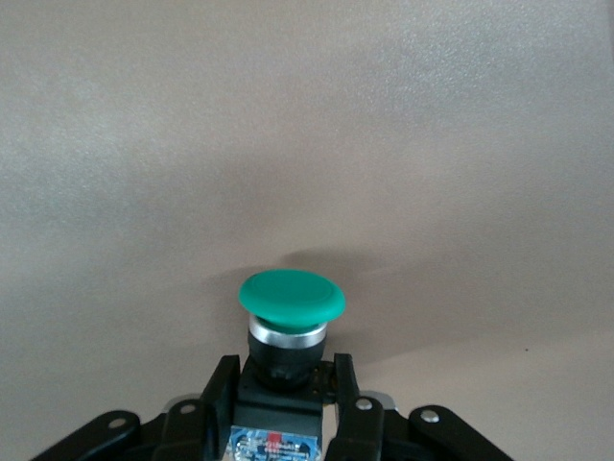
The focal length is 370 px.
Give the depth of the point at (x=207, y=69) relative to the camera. approximately 13.8 cm
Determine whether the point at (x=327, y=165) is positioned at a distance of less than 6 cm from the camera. no
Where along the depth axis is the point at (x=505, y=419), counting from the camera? approximately 19.2 cm
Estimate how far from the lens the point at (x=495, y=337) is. approximately 17.7 cm
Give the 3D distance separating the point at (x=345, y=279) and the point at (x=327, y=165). approximately 5.1 cm
